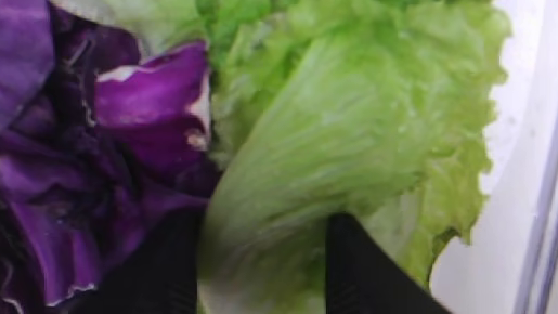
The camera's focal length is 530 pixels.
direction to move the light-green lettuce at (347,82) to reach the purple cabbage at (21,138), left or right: left
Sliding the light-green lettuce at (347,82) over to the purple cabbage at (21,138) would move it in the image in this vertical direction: down.
